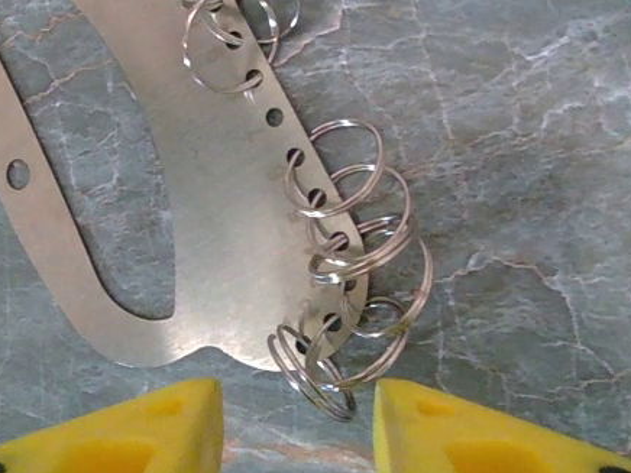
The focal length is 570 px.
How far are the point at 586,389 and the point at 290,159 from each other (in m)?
0.07

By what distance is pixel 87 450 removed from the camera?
72 millimetres

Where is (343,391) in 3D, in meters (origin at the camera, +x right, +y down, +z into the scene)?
(0.006, 0.033, 0.125)

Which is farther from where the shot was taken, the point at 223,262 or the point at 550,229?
the point at 223,262

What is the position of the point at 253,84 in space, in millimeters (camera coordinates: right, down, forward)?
(-14, -34, 123)

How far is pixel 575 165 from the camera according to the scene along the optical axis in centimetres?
10.8

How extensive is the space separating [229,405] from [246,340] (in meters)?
0.02

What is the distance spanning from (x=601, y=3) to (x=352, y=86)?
0.162 feet

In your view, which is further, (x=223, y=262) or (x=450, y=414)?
(x=223, y=262)

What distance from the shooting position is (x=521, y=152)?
0.11 m

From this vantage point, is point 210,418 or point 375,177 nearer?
point 210,418

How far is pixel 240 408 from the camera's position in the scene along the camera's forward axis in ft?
0.44

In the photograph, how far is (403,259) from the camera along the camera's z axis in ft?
0.39

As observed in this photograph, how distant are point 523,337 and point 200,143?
0.263 ft

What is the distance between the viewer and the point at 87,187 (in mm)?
140

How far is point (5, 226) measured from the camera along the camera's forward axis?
149mm

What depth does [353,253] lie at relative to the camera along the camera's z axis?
12.0cm
